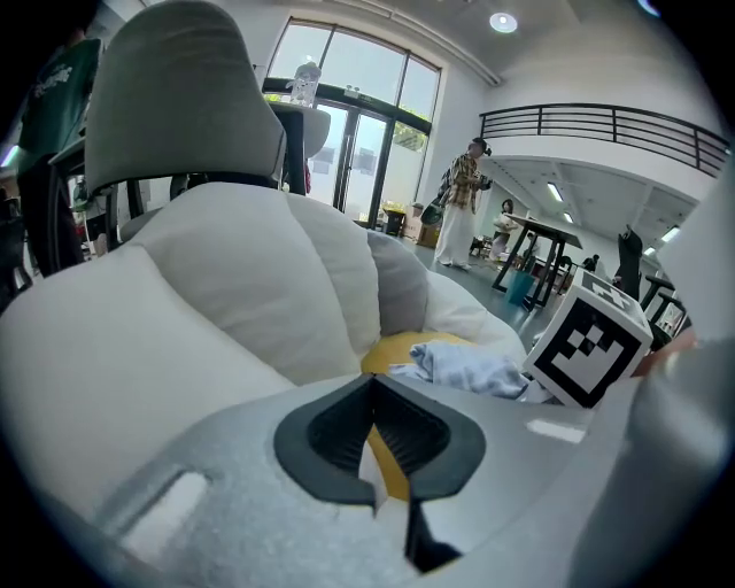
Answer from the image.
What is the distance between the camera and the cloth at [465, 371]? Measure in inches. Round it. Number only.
6
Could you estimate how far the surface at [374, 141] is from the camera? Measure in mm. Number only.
2701
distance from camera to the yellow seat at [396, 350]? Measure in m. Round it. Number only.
0.36
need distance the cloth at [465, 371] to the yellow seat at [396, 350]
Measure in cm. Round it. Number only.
20
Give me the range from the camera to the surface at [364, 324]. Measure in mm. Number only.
353
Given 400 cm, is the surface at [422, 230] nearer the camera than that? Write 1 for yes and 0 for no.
1
